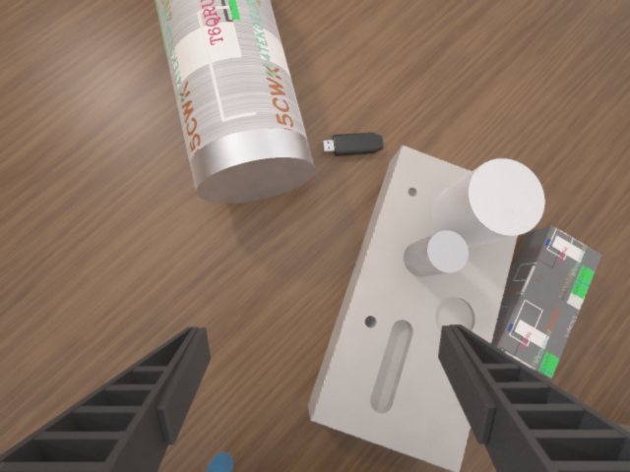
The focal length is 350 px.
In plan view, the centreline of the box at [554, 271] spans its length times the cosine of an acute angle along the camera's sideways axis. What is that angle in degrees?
60
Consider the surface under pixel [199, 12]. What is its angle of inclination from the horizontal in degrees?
14
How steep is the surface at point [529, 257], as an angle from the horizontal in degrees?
90
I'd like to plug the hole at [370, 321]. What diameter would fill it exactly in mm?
7
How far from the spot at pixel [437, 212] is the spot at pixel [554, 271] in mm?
82
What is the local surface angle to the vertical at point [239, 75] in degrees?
83
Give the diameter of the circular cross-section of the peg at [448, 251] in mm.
20
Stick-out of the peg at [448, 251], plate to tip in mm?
34
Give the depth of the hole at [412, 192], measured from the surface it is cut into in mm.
4
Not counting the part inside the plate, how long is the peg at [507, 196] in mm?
42
